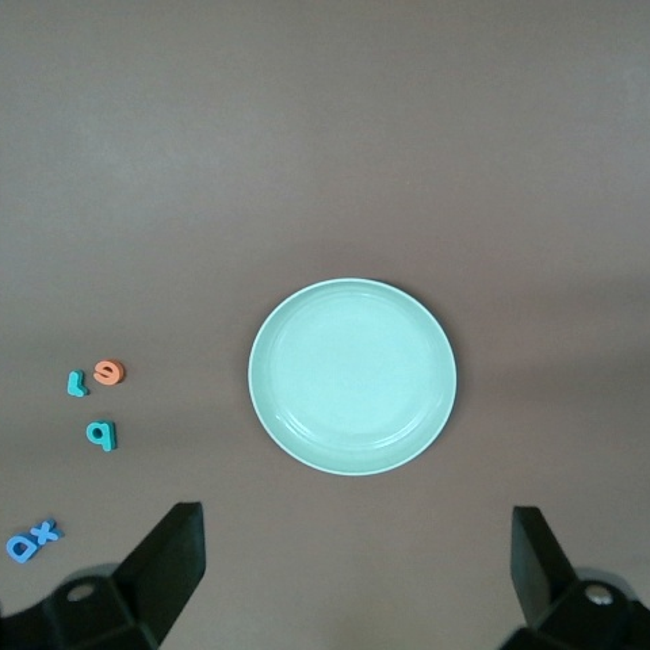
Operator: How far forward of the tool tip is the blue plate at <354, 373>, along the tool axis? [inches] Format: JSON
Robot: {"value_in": 14.1}
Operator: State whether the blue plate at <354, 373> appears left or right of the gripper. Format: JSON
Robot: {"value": "left"}
